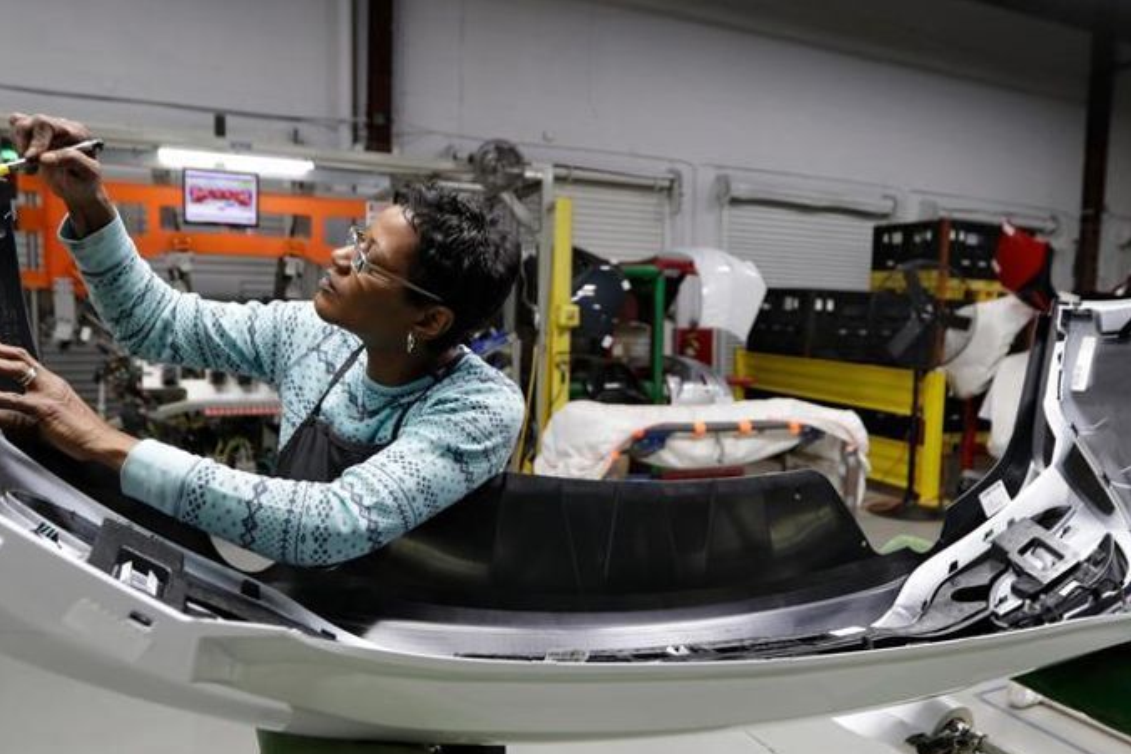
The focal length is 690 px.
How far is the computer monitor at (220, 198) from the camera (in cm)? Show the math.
Edges: (182, 198), (258, 198)
True span ~ 38.8 cm
Span in pixels = 258 - 182 = 76 px
Depth = focal length * true span / span in pixels = 690 * 38.8 / 76 = 352.3 cm
